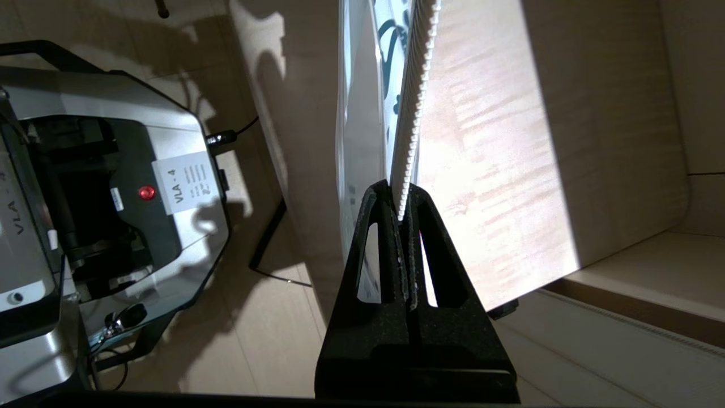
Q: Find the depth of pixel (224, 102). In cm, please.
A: Approximately 94.4 cm
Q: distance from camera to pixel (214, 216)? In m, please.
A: Approximately 0.700 m
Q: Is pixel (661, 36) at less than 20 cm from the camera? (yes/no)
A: No
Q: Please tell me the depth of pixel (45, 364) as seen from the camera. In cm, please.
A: Approximately 35.2 cm
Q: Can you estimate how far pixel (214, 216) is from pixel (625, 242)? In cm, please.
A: Approximately 64.3 cm
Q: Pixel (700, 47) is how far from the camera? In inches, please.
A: Approximately 12.4 in
